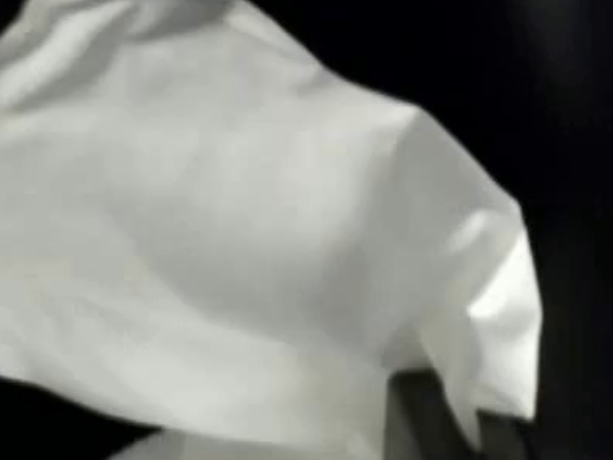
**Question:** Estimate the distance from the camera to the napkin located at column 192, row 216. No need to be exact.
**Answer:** approximately 17 cm

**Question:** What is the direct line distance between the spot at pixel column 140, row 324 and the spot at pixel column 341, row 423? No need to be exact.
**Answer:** approximately 3 cm

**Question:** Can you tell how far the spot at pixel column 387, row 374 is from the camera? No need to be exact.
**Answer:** approximately 17 cm

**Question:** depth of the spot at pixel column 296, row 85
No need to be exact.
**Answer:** approximately 17 cm

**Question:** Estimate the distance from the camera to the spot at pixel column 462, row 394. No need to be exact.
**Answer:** approximately 16 cm

